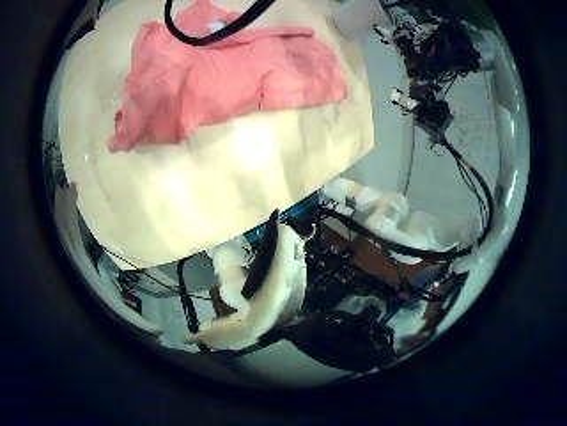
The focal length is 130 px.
Say the depth of pixel (170, 164).
(A) 22.1 centimeters
(B) 14.3 centimeters
Answer:
(A) 22.1 centimeters
From the camera's point of view, how much farther is pixel (314, 139) than pixel (280, 57)?
(A) 12.5 centimeters
(B) 17.9 centimeters
Answer:
(A) 12.5 centimeters
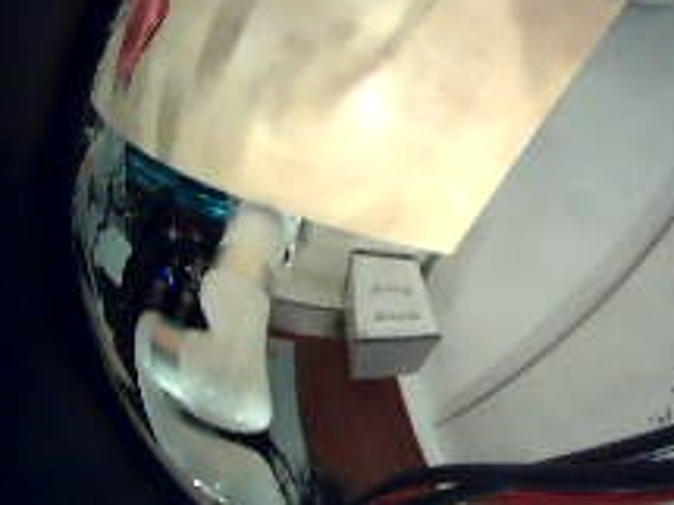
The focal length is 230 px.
Say the depth of pixel (365, 83).
(A) 50.1 centimeters
(B) 6.4 centimeters
(C) 12.6 centimeters
(D) 25.2 centimeters
Answer:
(D) 25.2 centimeters
From the camera's point of view, how much farther is pixel (465, 343) than pixel (390, 208)?
(A) 62.0 centimeters
(B) 14.2 centimeters
(C) 129.7 centimeters
(D) 29.7 centimeters
Answer:
(A) 62.0 centimeters
